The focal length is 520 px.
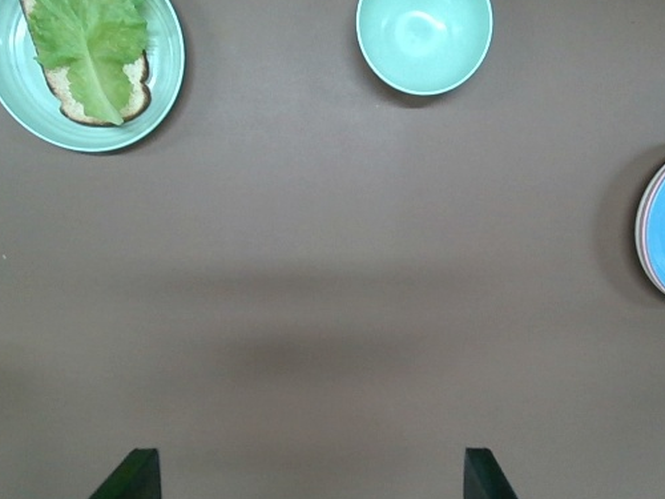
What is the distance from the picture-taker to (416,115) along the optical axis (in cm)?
56.7

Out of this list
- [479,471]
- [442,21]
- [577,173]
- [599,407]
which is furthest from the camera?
[599,407]

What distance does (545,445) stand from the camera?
0.63m

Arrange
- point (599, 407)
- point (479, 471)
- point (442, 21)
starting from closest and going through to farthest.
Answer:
point (479, 471), point (442, 21), point (599, 407)

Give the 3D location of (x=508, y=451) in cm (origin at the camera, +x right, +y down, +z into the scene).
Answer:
(22.1, 25.4, 63.0)

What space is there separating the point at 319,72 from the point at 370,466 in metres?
0.47

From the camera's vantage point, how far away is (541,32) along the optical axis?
1.832ft

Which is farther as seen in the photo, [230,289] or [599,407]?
[599,407]

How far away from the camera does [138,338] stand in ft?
1.95

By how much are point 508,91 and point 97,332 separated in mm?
536

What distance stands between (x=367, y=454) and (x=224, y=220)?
33.1 cm

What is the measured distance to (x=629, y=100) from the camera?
1.875 ft

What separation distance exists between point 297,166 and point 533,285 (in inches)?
12.12

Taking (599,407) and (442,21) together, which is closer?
(442,21)

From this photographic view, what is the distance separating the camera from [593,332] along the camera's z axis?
0.61 metres

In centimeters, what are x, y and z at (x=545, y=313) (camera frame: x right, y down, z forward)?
(25.5, 7.6, 60.6)

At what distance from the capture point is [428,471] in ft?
2.07

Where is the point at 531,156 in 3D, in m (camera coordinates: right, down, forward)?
(0.225, -0.105, 0.578)

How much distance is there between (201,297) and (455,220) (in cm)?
30.2

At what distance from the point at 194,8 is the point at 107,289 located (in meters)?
0.32

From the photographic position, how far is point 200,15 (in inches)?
21.50

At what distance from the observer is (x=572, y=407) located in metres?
0.62
